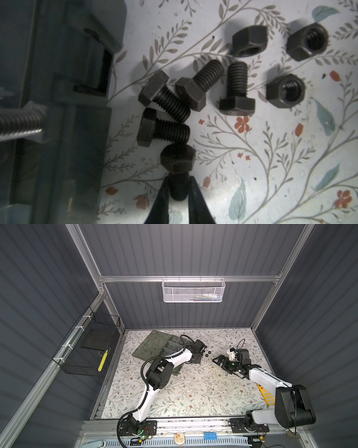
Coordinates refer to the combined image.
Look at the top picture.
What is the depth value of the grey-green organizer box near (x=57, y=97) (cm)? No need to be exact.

5 cm

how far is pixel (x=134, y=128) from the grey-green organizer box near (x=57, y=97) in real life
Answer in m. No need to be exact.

0.05 m

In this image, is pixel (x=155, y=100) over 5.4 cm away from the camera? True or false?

true

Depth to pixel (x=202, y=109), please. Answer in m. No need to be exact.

0.10 m

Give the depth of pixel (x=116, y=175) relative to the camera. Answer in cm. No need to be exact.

10 cm

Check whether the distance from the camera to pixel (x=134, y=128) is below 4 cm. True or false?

false

